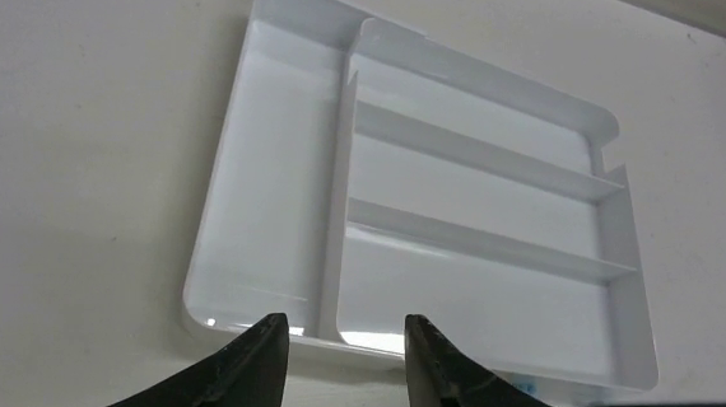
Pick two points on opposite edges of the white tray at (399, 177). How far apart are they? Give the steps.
Physical span ≈ 34.7 cm
Opposite edges: (219, 148), (637, 249)
Span in pixels = √((637 - 219)² + (249 - 148)²) = 430 px
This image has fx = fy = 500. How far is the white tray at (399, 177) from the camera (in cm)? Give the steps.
Distance = focal length × physical span / span in pixels = 500 × 34.7 / 430 = 40.3 cm
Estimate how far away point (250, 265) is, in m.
0.322
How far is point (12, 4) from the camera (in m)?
0.321
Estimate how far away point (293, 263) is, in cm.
33.3
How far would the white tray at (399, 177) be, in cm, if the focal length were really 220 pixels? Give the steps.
Distance = focal length × physical span / span in pixels = 220 × 34.7 / 430 = 17.8 cm
